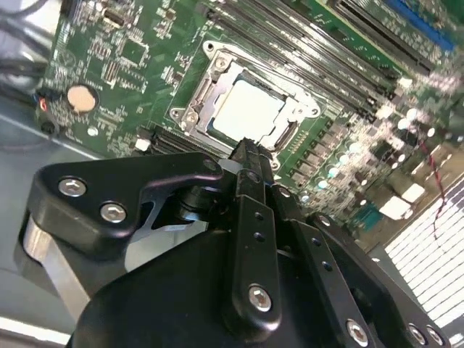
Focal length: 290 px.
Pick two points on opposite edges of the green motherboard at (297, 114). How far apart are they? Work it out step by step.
Real size ~ 33.1 cm
Edge pixels: (37, 114), (450, 114)
Size in the image = 450 - 37 = 413 px
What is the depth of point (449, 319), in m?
0.187
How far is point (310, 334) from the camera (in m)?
0.066
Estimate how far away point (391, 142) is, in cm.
24.2
